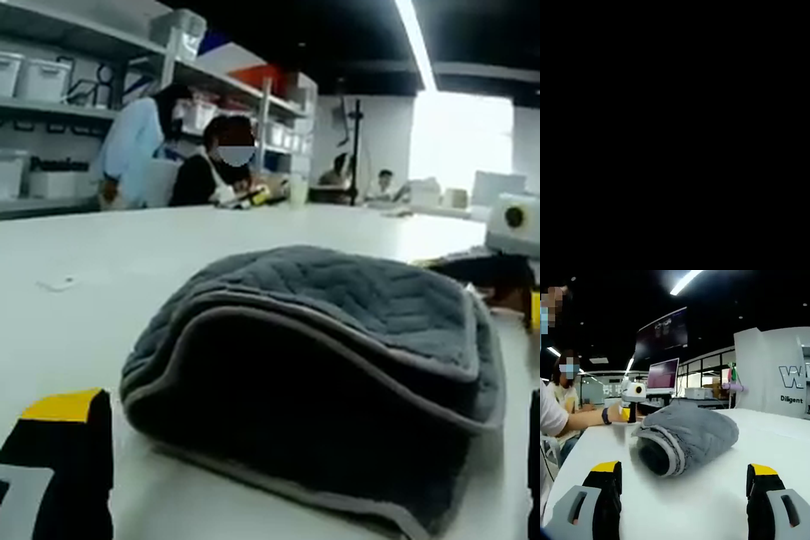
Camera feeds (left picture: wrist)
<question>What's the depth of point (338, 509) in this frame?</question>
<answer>It's about 5.1 in away.</answer>
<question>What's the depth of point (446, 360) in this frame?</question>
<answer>It's about 5.3 in away.</answer>
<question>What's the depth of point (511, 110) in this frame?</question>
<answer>It's about 182.7 in away.</answer>
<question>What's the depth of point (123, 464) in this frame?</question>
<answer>It's about 5.7 in away.</answer>
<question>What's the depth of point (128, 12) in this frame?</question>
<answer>It's about 101.2 in away.</answer>
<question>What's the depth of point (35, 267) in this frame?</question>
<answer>It's about 17.1 in away.</answer>
